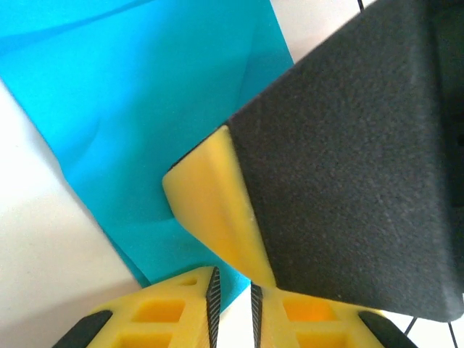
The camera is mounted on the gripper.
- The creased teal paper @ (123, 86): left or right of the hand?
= left
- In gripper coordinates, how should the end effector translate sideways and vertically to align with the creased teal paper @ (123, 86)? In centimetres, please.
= left 3.2, then up 5.9
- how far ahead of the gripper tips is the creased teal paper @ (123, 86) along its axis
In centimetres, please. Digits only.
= 1.5
